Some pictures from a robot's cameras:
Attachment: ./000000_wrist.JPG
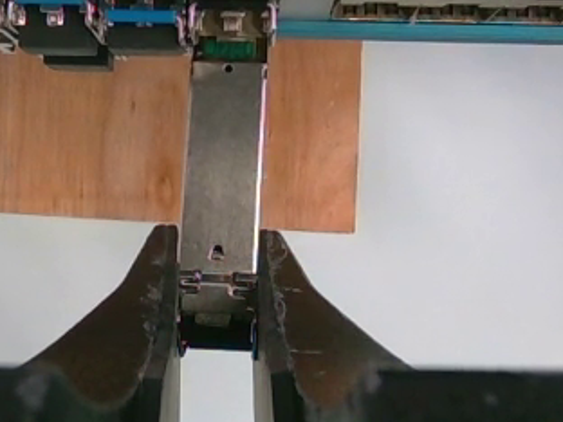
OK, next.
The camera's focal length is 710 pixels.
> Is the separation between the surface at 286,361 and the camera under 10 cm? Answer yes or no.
Yes
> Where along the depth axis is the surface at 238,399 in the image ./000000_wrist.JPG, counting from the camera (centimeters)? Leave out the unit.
40.3
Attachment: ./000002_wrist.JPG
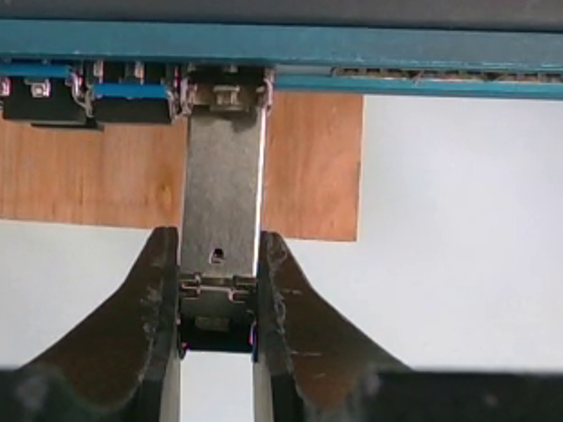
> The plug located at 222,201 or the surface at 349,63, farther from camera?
plug located at 222,201
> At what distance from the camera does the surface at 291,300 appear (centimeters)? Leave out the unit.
10.3
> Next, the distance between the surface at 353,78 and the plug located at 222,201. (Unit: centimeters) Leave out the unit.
3.3
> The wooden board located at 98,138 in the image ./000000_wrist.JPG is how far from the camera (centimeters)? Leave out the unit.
38.8
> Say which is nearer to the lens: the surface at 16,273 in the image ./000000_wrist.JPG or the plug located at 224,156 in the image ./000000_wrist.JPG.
plug located at 224,156 in the image ./000000_wrist.JPG
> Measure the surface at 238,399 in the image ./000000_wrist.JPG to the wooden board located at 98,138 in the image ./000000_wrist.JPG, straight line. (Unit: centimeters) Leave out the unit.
16.7
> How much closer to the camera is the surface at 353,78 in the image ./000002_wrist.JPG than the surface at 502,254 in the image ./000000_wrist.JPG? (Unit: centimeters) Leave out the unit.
29.1
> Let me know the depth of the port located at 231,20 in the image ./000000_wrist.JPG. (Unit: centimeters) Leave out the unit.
11.0
